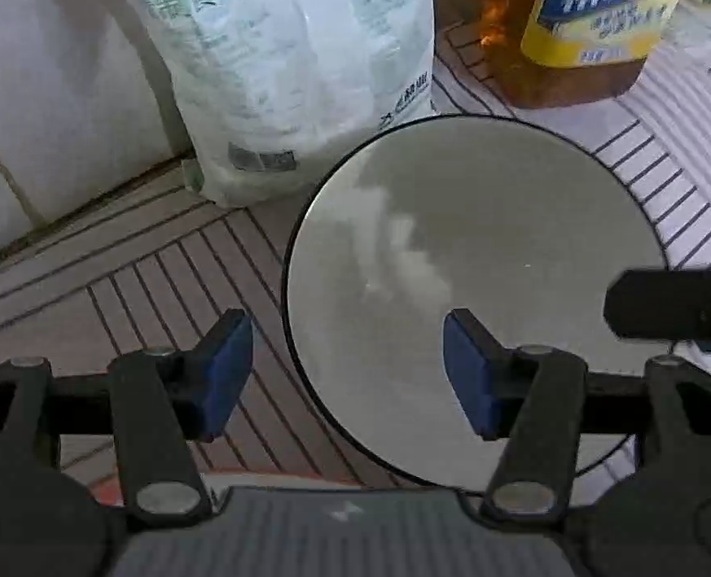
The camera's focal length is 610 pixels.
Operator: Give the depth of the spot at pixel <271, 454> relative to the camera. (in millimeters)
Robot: 204
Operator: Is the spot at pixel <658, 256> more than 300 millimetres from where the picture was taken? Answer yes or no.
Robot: No.
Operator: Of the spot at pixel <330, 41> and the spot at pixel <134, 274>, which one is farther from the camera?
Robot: spot at pixel <134, 274>
